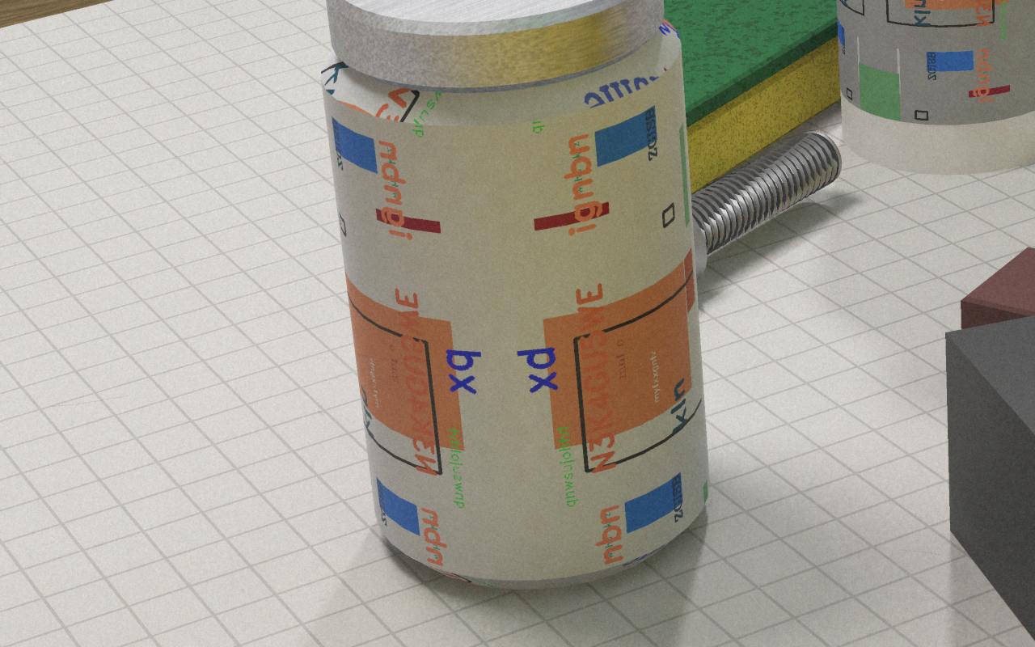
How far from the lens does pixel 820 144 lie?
790 millimetres

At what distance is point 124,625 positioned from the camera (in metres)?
0.633

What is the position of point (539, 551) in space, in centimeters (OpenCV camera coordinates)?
(0.5, 4.9, 62.1)

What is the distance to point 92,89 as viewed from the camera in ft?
3.040

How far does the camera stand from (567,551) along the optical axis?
621mm

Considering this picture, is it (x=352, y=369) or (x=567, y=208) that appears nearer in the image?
(x=567, y=208)

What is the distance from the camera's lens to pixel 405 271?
0.600m

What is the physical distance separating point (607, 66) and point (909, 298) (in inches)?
7.16

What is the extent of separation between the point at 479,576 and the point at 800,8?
0.953 ft

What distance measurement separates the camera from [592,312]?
59.9 cm

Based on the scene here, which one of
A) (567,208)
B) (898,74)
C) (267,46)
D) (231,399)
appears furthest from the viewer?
(267,46)

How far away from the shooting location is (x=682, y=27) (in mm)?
854

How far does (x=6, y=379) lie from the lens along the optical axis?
0.746 meters

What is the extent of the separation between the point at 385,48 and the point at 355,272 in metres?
0.056

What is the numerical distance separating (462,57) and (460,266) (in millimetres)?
45

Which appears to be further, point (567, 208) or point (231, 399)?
point (231, 399)

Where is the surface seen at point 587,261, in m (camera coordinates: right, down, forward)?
(0.014, -0.013, 0.594)

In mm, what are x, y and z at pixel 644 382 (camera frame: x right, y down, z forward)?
(27, 12, 613)

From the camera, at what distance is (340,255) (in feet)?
2.613

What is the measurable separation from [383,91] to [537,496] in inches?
3.66

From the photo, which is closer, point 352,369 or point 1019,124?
point 352,369

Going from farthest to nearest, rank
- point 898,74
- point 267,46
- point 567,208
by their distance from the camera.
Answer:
point 267,46 > point 898,74 > point 567,208

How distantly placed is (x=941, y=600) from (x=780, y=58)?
0.835ft
